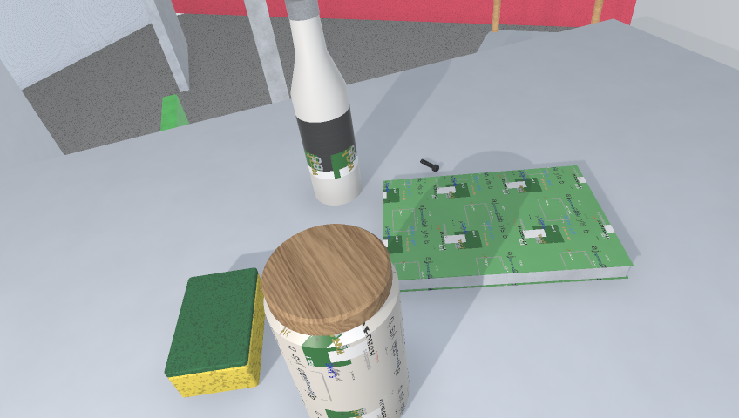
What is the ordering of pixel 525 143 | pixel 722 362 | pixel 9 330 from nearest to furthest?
pixel 722 362
pixel 9 330
pixel 525 143

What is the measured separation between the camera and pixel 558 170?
524 mm

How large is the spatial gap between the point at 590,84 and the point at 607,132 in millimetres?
140

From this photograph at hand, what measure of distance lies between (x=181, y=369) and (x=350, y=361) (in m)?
0.17

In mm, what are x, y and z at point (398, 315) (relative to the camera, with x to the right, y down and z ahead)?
(18, 66, 282)

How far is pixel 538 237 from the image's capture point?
0.45 meters

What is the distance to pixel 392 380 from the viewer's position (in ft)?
1.00

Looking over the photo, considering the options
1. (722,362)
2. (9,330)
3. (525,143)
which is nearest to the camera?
(722,362)

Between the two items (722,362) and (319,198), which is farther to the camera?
(319,198)

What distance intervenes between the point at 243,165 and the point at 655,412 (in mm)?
535

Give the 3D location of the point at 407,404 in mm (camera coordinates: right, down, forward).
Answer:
(30, 154, 356)

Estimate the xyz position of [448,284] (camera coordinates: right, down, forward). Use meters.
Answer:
(0.075, 0.072, 0.434)

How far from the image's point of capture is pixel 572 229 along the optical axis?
0.45 metres

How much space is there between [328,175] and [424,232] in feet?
0.43

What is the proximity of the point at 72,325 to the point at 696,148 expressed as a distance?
28.72 inches

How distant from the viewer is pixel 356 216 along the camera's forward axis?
530 millimetres

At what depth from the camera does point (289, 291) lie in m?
0.26

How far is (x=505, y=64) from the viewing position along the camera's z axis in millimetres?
785

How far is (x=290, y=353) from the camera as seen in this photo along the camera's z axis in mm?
270

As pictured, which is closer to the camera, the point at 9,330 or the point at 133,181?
the point at 9,330

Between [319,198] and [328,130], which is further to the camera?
[319,198]

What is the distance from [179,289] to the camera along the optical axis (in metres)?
0.47

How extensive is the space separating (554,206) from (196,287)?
1.207 ft
